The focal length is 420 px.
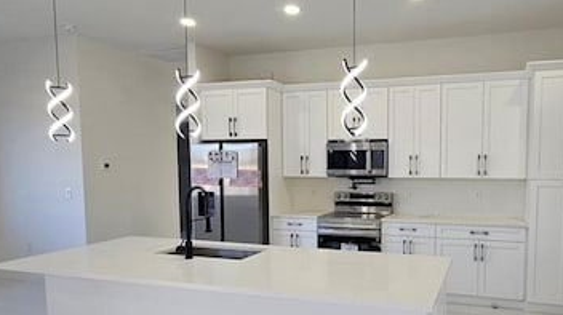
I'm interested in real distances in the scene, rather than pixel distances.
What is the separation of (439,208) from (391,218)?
686 mm

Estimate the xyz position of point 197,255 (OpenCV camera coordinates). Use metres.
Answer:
(-0.54, 0.67, 2.93)

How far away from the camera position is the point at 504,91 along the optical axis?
396 centimetres

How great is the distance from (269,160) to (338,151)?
80cm

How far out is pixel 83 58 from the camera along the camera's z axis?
545 cm

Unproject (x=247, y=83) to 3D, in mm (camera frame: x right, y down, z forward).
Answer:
(-340, -826, 5074)

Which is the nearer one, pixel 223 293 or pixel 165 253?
pixel 223 293

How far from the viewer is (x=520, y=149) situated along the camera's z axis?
3.87 m

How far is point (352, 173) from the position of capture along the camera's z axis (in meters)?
4.69

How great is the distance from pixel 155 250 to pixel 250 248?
65 cm

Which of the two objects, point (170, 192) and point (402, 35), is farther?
point (170, 192)

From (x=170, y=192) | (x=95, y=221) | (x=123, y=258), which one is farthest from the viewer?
(x=170, y=192)

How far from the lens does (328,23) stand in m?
4.39

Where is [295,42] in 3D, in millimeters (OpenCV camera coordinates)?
(213, -1343, 5139)

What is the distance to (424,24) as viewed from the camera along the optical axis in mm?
4225

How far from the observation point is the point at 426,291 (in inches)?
70.2

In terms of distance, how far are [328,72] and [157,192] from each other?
302 centimetres

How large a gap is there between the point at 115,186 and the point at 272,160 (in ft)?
7.03

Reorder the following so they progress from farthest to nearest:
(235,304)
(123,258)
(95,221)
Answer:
1. (95,221)
2. (123,258)
3. (235,304)

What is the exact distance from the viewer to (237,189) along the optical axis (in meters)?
4.98

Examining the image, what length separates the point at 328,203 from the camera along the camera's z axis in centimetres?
526

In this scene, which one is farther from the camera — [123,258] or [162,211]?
[162,211]

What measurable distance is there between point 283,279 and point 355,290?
1.41 feet
